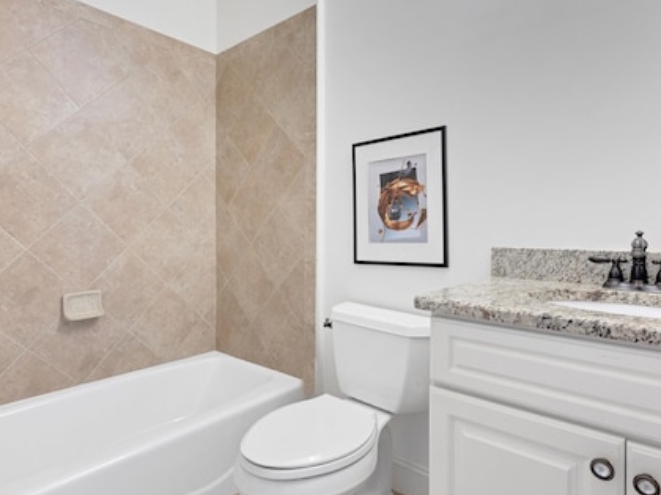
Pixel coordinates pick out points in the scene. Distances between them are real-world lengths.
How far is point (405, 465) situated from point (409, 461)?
31 millimetres

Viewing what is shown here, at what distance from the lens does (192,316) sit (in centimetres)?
237

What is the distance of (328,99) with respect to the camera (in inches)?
76.8

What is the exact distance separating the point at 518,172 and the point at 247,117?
140 cm

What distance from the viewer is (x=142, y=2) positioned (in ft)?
6.80

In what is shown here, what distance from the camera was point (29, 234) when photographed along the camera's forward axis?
1756 millimetres

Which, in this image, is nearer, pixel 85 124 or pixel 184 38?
pixel 85 124

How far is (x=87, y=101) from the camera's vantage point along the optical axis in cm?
190

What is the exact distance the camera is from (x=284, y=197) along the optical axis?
6.94 feet

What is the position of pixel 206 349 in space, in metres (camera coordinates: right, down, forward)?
(-0.71, 0.58, 2.45)

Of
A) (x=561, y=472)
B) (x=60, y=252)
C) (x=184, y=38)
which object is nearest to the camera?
(x=561, y=472)

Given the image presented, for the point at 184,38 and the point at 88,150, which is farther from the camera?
the point at 184,38

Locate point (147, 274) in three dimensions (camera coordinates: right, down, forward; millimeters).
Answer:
(-932, 132, 2156)

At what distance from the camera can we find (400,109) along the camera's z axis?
1.72m

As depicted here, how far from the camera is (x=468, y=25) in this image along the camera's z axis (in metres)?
1.52

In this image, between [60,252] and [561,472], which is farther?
[60,252]

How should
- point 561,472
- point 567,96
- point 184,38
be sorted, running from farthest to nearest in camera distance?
1. point 184,38
2. point 567,96
3. point 561,472

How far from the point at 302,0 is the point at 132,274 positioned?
156 cm

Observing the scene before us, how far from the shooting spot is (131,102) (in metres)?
2.04

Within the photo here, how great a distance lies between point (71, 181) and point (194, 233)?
2.18ft

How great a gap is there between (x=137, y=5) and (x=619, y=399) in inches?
96.0

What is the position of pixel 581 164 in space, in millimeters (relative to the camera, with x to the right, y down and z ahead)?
(751, -253, 1310)

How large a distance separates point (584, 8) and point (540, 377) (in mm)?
1099
